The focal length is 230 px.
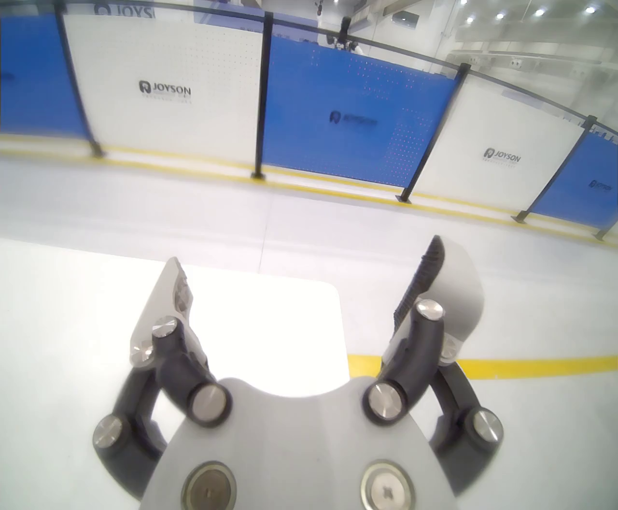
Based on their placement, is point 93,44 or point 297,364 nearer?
point 297,364

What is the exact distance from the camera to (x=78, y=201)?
4.932ft

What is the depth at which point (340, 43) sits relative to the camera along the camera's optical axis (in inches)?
61.38

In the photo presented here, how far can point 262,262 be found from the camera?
4.479 ft

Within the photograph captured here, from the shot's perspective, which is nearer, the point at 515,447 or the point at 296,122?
the point at 515,447

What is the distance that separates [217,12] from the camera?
1.401 meters

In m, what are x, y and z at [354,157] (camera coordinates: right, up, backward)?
(0.439, 0.785, -2.077)

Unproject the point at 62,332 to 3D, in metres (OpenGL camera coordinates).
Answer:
(-0.374, -0.134, -0.331)

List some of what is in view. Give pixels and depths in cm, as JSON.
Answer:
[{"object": "table", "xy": [72, 313], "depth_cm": 35.5}]

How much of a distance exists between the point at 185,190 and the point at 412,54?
1962 mm

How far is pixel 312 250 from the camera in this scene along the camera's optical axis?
150.8cm

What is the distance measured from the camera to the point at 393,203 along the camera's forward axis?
2140mm

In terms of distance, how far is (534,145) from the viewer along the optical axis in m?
2.017

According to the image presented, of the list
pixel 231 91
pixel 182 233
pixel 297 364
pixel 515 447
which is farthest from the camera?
pixel 231 91

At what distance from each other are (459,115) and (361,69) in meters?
0.925

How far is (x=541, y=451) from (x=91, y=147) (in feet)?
11.786

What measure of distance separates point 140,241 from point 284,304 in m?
1.309

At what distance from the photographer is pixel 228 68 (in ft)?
5.317
